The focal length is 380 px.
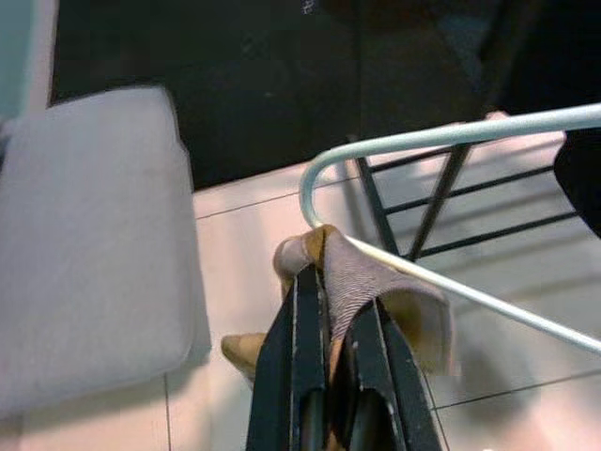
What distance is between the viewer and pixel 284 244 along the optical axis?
0.13 metres

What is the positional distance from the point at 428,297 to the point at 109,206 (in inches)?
26.33

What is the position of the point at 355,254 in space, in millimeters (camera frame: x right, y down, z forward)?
(13, 7, 96)

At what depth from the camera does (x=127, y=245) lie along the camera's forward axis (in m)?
0.62

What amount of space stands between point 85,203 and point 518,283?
2.888ft

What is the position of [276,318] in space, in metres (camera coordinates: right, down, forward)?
(-0.006, 0.020, 0.083)

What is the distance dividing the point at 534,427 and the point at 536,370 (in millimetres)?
107

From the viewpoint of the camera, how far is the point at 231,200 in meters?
1.01

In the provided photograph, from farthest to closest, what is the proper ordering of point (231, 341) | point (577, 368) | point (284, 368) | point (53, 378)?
point (577, 368) > point (53, 378) > point (231, 341) > point (284, 368)

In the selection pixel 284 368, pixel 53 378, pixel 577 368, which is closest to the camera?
pixel 284 368

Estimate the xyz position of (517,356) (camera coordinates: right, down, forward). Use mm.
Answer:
(445, 275, 790)

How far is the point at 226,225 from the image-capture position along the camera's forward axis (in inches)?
38.60

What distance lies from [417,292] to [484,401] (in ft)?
2.77

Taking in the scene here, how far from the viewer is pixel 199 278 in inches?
28.07

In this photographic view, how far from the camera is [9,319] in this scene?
57.9cm

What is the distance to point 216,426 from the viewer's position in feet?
2.60

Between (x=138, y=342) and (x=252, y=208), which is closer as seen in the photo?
(x=138, y=342)

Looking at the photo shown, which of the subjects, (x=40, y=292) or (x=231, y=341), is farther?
(x=40, y=292)

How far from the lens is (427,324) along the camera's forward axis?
10.1 cm

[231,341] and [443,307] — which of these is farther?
[231,341]

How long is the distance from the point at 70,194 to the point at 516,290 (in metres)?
0.91

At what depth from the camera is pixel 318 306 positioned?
82mm

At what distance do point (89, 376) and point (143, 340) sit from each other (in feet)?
0.29
